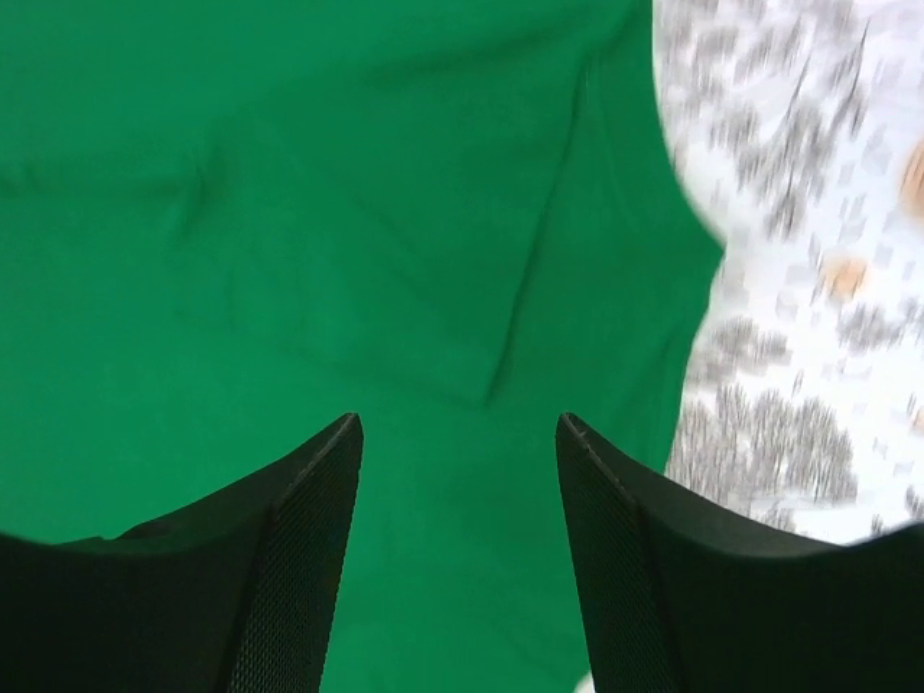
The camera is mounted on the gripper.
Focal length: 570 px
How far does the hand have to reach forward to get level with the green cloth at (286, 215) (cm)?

~12.9 cm.

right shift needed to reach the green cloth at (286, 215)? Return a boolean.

False

